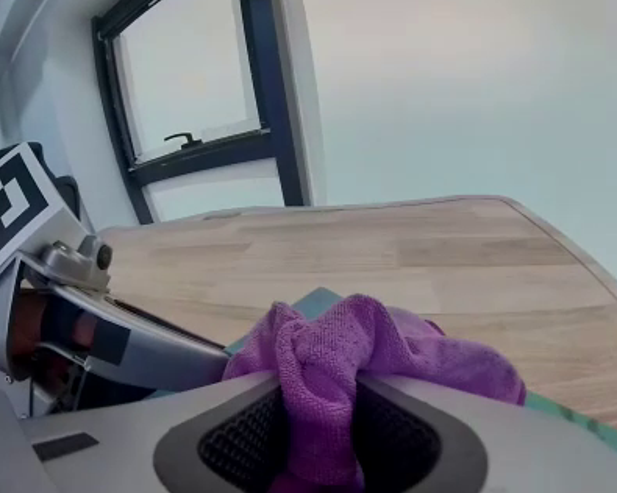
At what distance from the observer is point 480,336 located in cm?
15.4

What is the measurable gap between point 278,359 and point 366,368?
0.037 metres

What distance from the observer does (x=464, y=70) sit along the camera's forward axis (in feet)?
1.839

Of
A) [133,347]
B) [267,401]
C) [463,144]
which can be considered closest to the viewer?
[267,401]

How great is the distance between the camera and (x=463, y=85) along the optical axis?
581 millimetres

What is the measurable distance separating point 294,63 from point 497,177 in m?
0.812

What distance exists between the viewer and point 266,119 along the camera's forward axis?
2.461 ft

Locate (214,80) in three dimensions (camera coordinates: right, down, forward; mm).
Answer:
(-370, -644, 790)

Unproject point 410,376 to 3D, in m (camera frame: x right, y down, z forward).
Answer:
(0.043, 0.057, 0.088)

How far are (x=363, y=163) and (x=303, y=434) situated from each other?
2.747ft

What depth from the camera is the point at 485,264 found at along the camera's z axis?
0.232 m

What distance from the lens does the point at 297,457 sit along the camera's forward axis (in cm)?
7.8

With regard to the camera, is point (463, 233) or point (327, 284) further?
point (463, 233)

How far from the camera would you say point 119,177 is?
1.022 metres

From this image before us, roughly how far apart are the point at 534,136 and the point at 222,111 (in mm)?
1145

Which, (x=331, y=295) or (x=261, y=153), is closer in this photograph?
(x=331, y=295)

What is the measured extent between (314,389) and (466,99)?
0.895m

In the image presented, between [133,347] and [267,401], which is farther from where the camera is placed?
[133,347]

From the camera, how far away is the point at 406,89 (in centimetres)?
64.7

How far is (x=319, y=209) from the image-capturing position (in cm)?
49.3

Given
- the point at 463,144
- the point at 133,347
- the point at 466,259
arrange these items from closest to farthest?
1. the point at 133,347
2. the point at 466,259
3. the point at 463,144

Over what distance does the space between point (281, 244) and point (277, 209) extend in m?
0.195

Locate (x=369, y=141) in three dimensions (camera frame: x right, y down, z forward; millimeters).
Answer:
(205, -366, 759)
